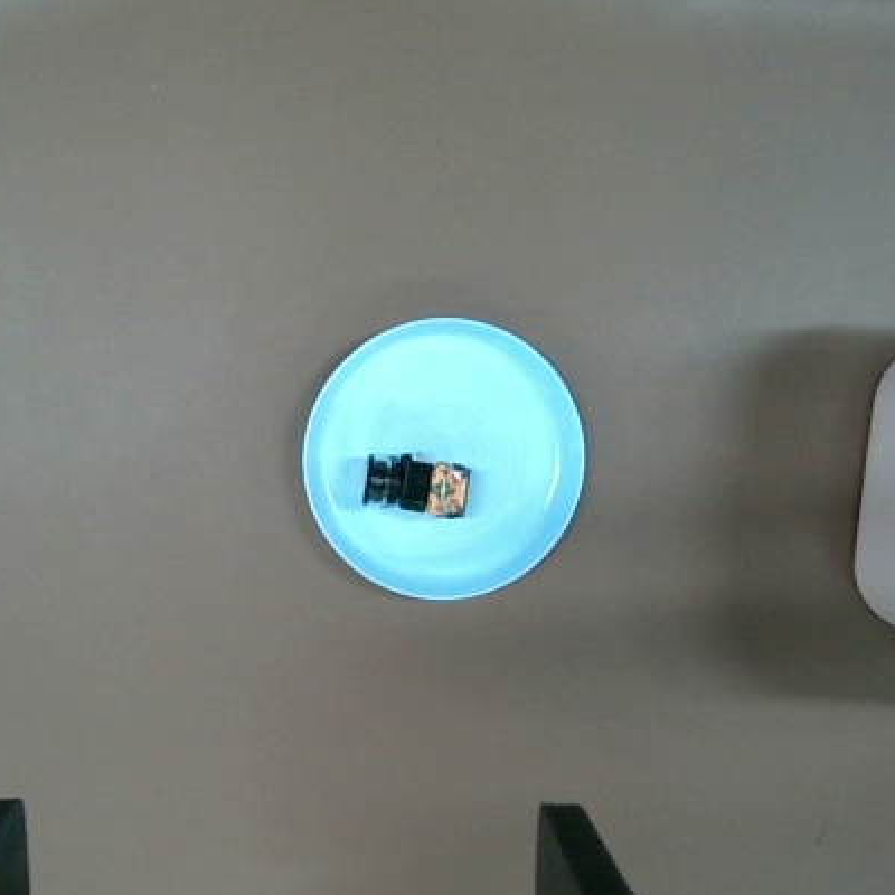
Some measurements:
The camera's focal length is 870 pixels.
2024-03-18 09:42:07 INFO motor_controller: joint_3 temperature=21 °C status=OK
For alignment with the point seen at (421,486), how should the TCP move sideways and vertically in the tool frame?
6.5 centimeters to the right; 5.1 centimeters up
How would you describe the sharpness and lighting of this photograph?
The image is somewhat soft and grainy, with dim lighting over most of the surface and a brighter area near the centre.
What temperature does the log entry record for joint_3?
The log entry records a temperature of 21 °C for joint_3.
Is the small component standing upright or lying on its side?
The small component is lying on its side.
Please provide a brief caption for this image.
Small black component on a light blue plate
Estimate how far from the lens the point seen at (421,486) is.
56.0 centimeters
